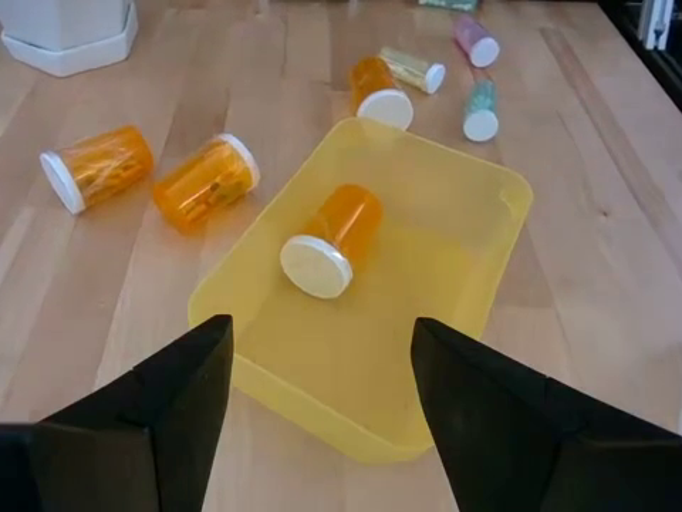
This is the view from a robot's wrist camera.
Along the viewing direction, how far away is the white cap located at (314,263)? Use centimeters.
28
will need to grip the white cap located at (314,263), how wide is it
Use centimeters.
5
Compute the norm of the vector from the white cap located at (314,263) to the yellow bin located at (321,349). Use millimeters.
52
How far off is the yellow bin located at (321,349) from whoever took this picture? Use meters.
0.28
